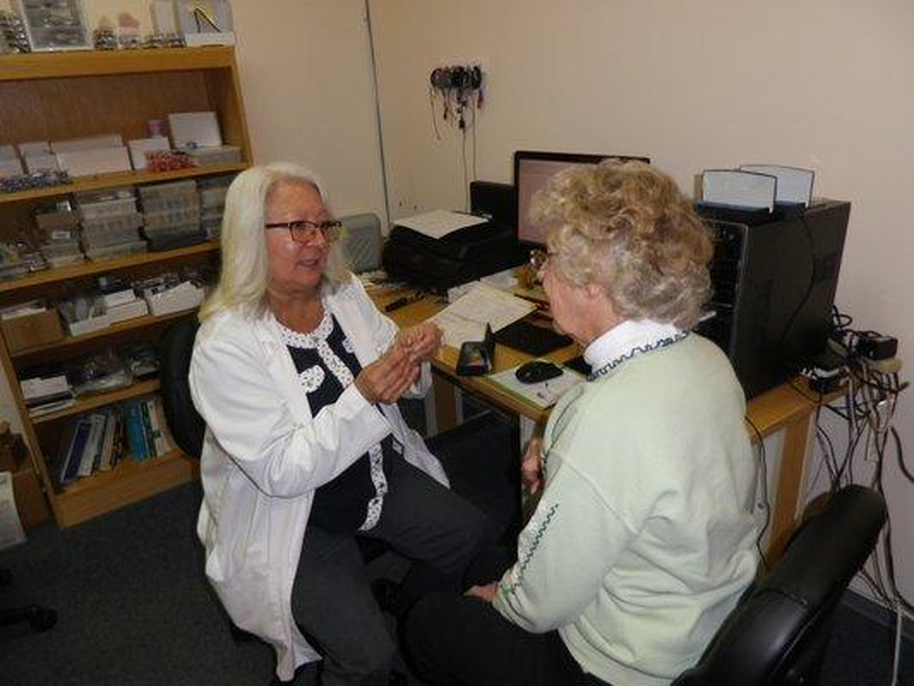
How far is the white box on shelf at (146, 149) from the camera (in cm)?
252.1
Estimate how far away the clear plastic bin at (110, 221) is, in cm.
243.4
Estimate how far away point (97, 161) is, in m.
2.41
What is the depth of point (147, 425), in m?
2.68
